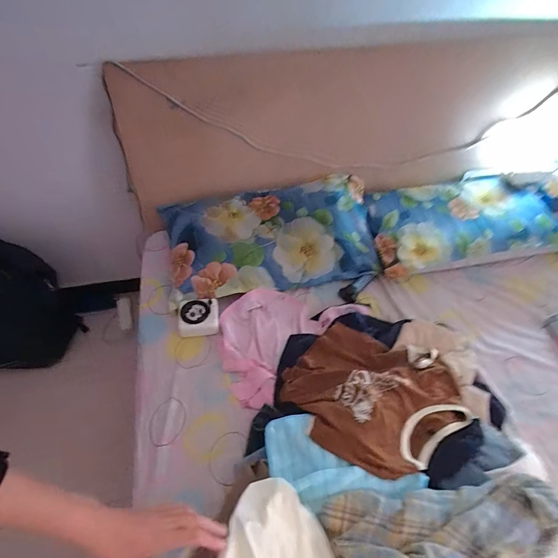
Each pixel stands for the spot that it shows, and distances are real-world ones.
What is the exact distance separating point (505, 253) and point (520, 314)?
25.0cm

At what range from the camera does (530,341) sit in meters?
1.084

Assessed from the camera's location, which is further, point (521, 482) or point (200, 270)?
point (200, 270)

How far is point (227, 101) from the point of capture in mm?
1179

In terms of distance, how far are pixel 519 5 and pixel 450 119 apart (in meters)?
0.386

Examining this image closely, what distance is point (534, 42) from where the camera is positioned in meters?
1.226

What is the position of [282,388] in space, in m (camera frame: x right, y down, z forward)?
(0.009, 0.287, 0.921)

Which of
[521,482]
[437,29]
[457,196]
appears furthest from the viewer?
[457,196]

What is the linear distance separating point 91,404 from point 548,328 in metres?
1.808

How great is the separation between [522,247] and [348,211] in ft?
2.118

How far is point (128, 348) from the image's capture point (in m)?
1.661

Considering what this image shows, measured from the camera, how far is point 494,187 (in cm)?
142.6

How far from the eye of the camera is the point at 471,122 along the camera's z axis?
1346 mm

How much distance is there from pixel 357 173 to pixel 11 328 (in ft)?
5.314

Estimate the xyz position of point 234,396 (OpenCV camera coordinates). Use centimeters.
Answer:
(-11.8, 31.3, 94.0)

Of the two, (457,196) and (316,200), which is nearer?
(316,200)

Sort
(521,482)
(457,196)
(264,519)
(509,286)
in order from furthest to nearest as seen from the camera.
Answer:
(457,196), (509,286), (521,482), (264,519)

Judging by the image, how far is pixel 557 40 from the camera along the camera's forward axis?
1.245 meters

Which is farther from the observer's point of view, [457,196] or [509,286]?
[457,196]

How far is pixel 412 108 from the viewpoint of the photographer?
1227 millimetres

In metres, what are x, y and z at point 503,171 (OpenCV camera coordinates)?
(0.965, -0.462, 1.513)

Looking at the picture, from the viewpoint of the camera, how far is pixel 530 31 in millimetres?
1199

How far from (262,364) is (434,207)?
2.943ft
